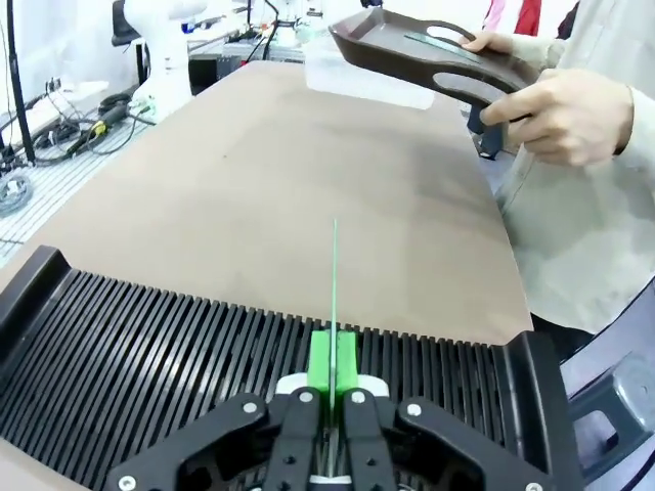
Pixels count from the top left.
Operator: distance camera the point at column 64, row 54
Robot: About 0.906 meters
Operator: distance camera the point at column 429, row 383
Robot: About 0.258 meters
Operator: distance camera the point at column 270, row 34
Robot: About 1.732 meters
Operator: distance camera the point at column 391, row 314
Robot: About 0.330 meters
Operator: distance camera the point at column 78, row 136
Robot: About 0.852 meters
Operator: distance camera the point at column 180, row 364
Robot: About 0.248 meters
